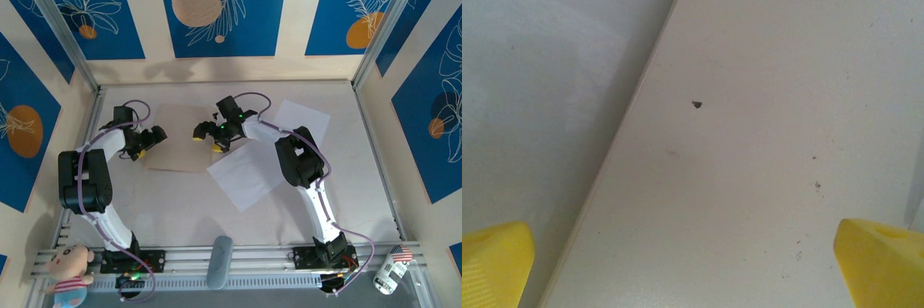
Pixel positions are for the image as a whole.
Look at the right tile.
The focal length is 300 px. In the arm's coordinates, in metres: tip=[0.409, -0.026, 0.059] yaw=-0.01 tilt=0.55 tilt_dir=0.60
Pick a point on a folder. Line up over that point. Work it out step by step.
Folder: pixel (755, 132)
Going straight down, the gripper lands at: (640, 192)
Error right in the picture ≈ 0.059 m
Error up in the picture ≈ 0.022 m
Picture right, in the arm's axes = (cos(yaw), sin(yaw)) = (cos(-0.01), sin(-0.01)) = (1.000, -0.010)
Picture up, in the arm's axes = (-sin(yaw), cos(yaw)) = (0.010, 1.000)
Move = error right · picture right + error up · picture up = 0.059 · (1.000, -0.010) + 0.022 · (0.010, 1.000) = (0.059, 0.021) m
Target = tip + move = (0.409, -0.026) + (0.059, 0.021) = (0.468, -0.005) m
Length of the move = √(0.059² + 0.021²) = 0.063 m
Lined up before moving (within 0.02 m)? 0.063 ≥ 0.02, so no
